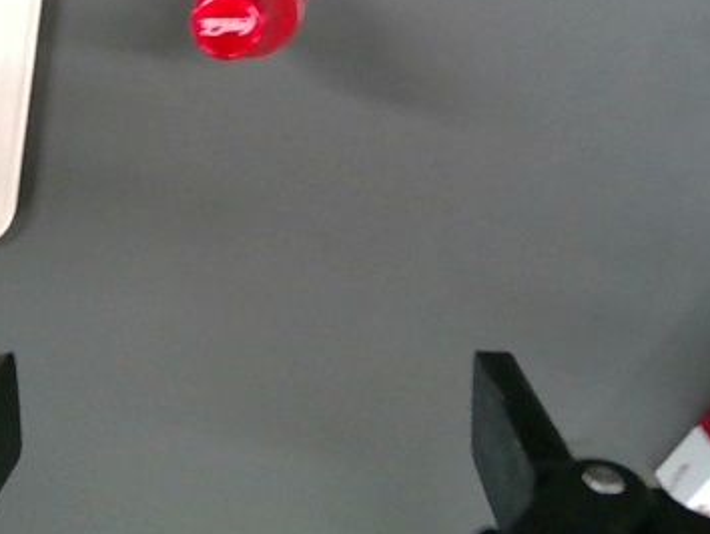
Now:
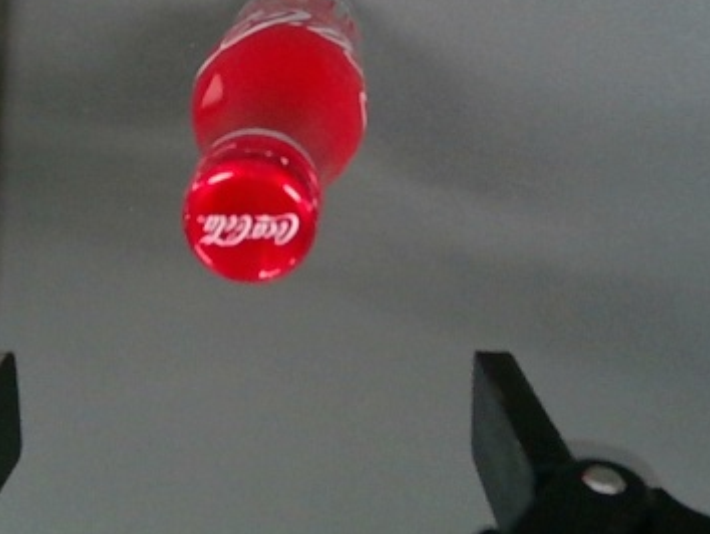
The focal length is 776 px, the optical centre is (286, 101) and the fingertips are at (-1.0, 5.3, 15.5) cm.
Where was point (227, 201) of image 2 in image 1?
[214, 10]
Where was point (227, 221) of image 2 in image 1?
[215, 21]
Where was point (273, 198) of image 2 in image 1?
[239, 10]
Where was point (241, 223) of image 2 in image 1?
[222, 22]
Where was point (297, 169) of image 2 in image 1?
[259, 1]
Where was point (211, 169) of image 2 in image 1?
out of view
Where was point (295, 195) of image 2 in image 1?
[252, 9]
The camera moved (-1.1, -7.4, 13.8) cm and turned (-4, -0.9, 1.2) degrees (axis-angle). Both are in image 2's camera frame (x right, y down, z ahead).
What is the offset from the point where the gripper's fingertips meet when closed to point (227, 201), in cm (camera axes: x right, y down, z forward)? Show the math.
Match in image 1: (214, 10)
Lens distortion: small
Without the rotation = (214, 10) rotated by (4, 0.9, -1.2) degrees = (223, -44)
Shift in y = -44 - 201 = -245 px
Pixels from centre = -44 - 101 = -145 px
Depth = (focal length * move down - pixels from centre * move ahead) / shift = (776 * (-7.4) - (-145) * 13.8) / (-245) = (-5742.4 - (-2001)) / (-245) = -3741.4 / (-245) = 15.3 cm
Right of the camera = (x - centre x) * depth / focal length = (227 - 286) * 15.3 / 776 = -1.2 cm
Down from the camera = (y - centre y) * depth / focal length = (201 - 101) * 15.3 / 776 = 2.0 cm
Offset = (right, down, depth) - fingertips = (-1.2, 2.0, 15.3) - (-1.0, 5.3, 15.5) = (-0.2, -3.3, -0.2) cm
Between the fingers? no
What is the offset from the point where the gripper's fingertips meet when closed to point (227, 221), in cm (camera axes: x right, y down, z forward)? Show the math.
Match in image 1: (215, 21)
Lens distortion: small
Without the rotation = (215, 21) rotated by (4, 0.9, -1.2) degrees = (224, -33)
Shift in y = -33 - 221 = -254 px
Pixels from centre = -33 - 101 = -134 px
Depth = (focal length * move down - pixels from centre * move ahead) / shift = (776 * (-7.4) - (-134) * 13.8) / (-254) = (-5742.4 - (-1849.2)) / (-254) = -3893.2 / (-254) = 15.3 cm
Right of the camera = (x - centre x) * depth / focal length = (227 - 286) * 15.3 / 776 = -1.2 cm
Down from the camera = (y - centre y) * depth / focal length = (221 - 101) * 15.3 / 776 = 2.4 cm
Offset = (right, down, depth) - fingertips = (-1.2, 2.4, 15.3) - (-1.0, 5.3, 15.5) = (-0.2, -2.9, -0.2) cm
Between the fingers? no
